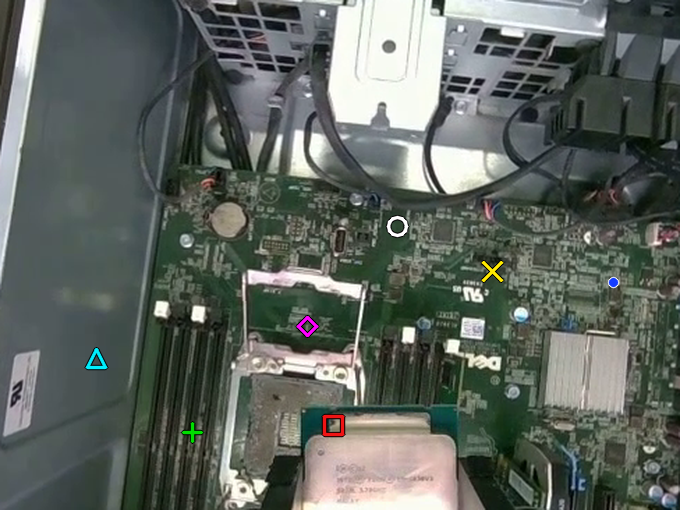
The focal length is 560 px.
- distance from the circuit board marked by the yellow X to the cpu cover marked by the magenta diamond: 11.0 cm
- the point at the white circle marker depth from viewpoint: 31.9 cm
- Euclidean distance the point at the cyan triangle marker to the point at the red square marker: 15.8 cm
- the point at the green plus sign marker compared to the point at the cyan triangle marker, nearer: the point at the cyan triangle marker
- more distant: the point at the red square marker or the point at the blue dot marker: the point at the blue dot marker
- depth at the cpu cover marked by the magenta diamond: 31.5 cm
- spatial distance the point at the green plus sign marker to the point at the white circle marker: 16.4 cm
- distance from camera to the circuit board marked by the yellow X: 31.5 cm
